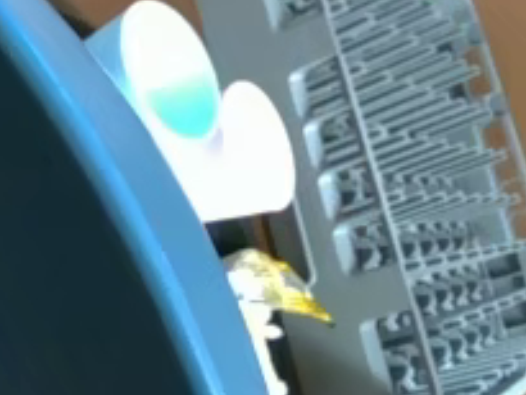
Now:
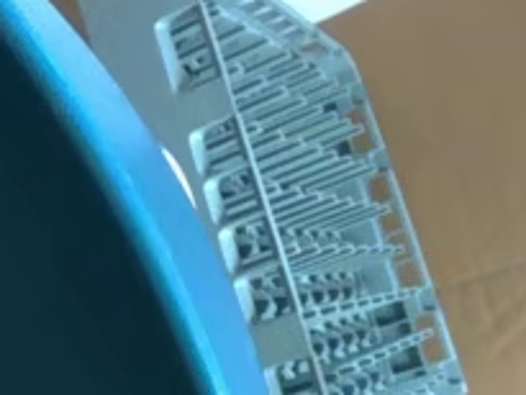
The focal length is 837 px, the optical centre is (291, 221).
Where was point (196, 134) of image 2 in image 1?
[297, 75]
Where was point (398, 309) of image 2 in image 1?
[512, 261]
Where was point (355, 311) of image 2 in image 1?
[464, 263]
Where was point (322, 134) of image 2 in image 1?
[434, 76]
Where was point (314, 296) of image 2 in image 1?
[421, 245]
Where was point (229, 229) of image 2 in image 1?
[330, 174]
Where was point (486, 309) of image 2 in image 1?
out of view
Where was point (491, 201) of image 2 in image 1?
out of view
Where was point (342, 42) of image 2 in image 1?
out of view
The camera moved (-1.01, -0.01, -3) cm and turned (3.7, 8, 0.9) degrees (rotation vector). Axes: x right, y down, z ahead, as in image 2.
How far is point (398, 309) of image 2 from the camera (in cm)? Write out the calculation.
In image 1: (512, 261)
Lens distortion: small
With the camera's turn undone = (512, 261) rotated by (-3.7, -8, -0.9) degrees = (392, 311)
Shift in x = 392 - 398 = -6 px, too small to triangulate
Depth by eye ≈ 105.3 cm
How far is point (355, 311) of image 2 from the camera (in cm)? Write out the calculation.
In image 1: (464, 263)
Lens distortion: small
With the camera's turn undone = (464, 263) rotated by (-3.7, -8, -0.9) degrees = (346, 314)
Shift in x = 346 - 355 = -9 px, too small to triangulate
Depth by eye ≈ 94.6 cm
